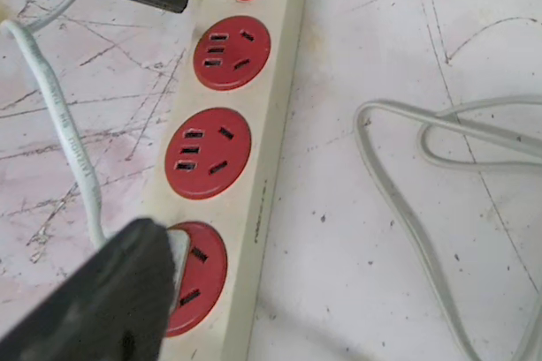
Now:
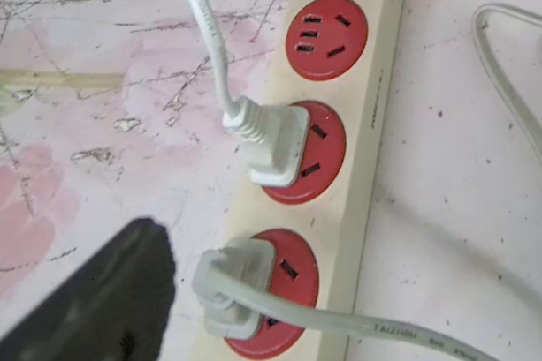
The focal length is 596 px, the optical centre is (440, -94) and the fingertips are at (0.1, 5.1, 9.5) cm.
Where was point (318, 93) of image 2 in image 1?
[199, 212]
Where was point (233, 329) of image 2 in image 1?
out of view
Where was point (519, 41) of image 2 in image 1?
[399, 136]
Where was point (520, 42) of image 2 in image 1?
[400, 137]
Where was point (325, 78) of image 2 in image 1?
[207, 196]
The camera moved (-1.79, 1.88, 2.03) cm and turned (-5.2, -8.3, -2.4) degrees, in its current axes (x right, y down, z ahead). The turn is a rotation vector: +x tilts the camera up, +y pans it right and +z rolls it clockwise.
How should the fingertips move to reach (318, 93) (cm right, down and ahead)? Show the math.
Match in image 1: (199, 212)
Lens distortion: small, but non-square pixels can throw off triangulation
Estimated depth: about 24.8 cm
Right of the camera: about -5.1 cm
Down from the camera: about 7.3 cm
From the fingertips = (right, down, depth) - fingertips = (-5.1, 7.3, 24.8) - (0.1, 5.1, 9.5) = (-5.2, 2.2, 15.3) cm
Between the fingers? no
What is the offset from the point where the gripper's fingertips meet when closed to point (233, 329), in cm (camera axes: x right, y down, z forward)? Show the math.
Match in image 1: out of view, so can't triangulate
Estimated depth: about 19.4 cm
Right of the camera: about -6.8 cm
Down from the camera: about 12.9 cm
From the fingertips = (right, down, depth) - fingertips = (-6.8, 12.9, 19.4) - (0.1, 5.1, 9.5) = (-6.9, 7.8, 9.9) cm
Between the fingers? no
